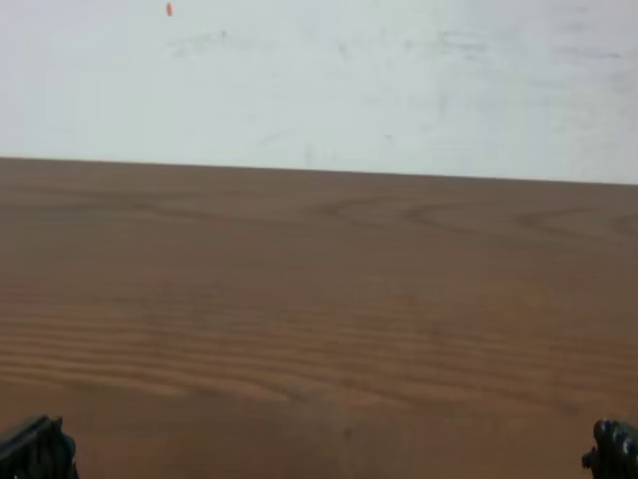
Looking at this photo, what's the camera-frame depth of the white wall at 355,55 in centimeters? Close to 55.5 cm.
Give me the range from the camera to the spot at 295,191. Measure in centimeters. It's roughly 57.0 cm from the lens.
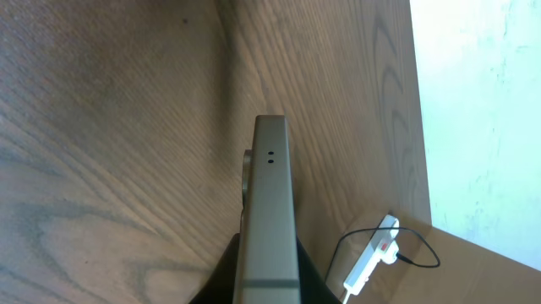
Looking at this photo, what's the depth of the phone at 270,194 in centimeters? Close to 9.1 cm.
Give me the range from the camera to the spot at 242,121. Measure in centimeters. It's roughly 30.8 cm from the lens.
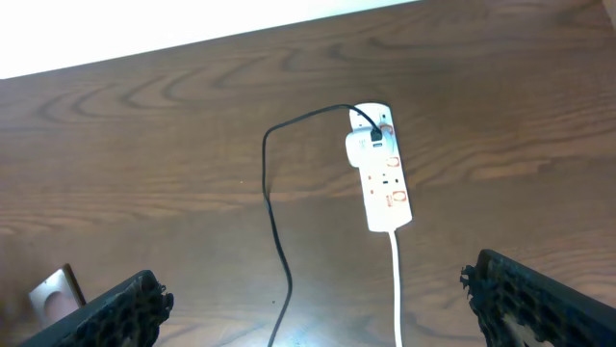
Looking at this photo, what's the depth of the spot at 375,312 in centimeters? Close to 45.5 cm.
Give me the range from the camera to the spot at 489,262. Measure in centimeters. It's roughly 8.6 cm from the lens.
